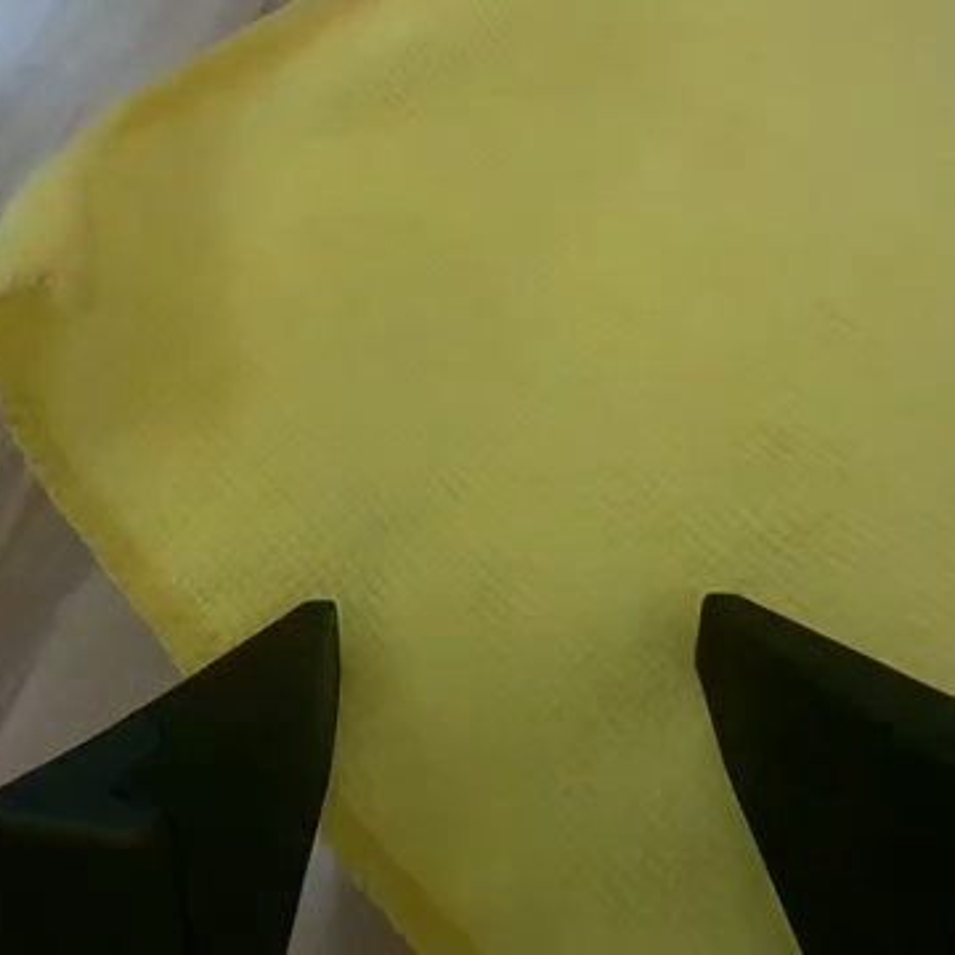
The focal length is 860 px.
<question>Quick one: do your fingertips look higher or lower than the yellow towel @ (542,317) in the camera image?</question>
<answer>The fingertips are lower in the camera image.</answer>
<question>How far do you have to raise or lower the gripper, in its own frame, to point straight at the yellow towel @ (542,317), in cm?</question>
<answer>You'd move 3.3 centimetres up.</answer>
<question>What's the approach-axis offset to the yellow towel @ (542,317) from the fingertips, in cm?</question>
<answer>About 4.4 centimetres along the axis.</answer>
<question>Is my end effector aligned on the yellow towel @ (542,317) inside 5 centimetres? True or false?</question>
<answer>True</answer>
